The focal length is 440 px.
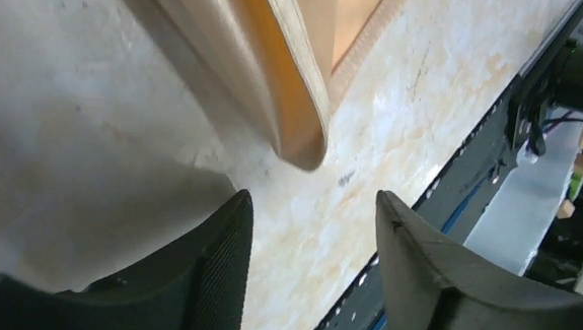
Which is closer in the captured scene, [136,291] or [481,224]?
[136,291]

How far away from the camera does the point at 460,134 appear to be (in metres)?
0.301

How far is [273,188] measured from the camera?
16.7 cm

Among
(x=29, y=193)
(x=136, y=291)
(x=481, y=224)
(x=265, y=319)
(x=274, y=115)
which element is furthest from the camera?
(x=481, y=224)

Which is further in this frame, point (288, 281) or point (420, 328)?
point (288, 281)

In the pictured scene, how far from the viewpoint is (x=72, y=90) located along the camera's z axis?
0.328 ft

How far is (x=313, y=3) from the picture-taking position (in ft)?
0.453

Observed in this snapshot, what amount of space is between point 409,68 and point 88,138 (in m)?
0.155

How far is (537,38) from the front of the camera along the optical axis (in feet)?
1.173

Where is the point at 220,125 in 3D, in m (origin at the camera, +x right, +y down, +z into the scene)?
(-0.022, -0.012, 0.136)

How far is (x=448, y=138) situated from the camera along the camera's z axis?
0.287 meters

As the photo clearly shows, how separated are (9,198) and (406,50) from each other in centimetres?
16.7

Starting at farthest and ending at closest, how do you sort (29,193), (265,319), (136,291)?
(265,319), (29,193), (136,291)

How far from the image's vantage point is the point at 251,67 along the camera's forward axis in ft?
0.373

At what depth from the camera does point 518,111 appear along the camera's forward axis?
35.8cm

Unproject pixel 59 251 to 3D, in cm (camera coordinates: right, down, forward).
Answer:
(-5.8, 2.1, 11.3)

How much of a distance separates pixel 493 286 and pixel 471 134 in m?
0.276

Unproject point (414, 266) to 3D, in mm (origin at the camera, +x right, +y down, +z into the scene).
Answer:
(25, 21, 89)

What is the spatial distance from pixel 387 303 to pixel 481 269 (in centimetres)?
4.8

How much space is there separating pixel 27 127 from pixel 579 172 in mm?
1013

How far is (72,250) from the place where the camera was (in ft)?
0.379

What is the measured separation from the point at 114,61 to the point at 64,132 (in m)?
0.020

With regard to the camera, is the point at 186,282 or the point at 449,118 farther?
the point at 449,118
